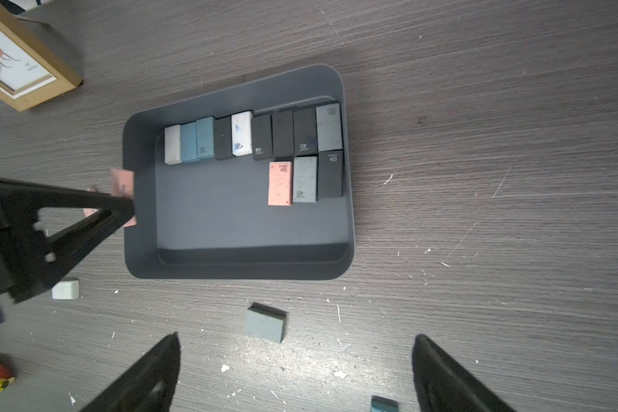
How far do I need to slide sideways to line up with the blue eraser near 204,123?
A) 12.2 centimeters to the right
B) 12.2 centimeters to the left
B
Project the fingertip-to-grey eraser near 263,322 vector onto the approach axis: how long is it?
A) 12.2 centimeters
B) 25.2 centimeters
A
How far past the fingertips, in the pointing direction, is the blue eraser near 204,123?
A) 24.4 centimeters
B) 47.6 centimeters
A
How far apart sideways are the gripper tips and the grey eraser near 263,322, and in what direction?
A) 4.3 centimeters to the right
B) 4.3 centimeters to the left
B
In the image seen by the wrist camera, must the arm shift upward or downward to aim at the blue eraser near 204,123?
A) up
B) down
A
